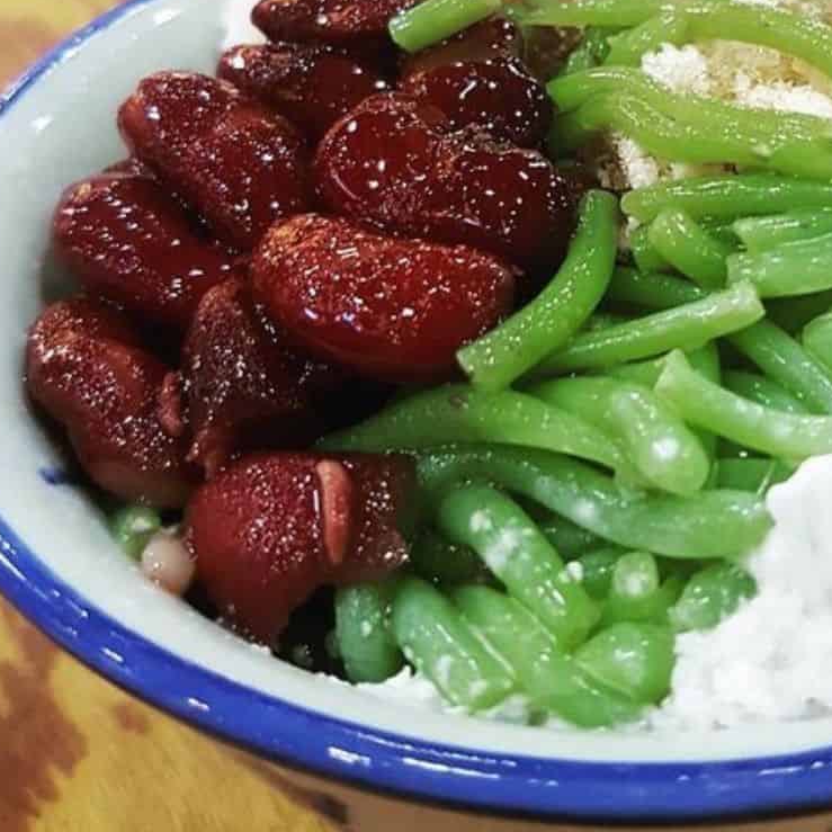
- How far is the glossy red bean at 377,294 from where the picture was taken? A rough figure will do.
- around 20 cm
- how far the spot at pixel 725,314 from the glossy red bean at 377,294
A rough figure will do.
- around 3 cm
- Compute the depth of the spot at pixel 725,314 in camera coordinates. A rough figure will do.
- around 21 cm
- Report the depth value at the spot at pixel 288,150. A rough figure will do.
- around 22 cm
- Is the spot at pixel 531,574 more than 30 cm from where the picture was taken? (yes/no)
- no
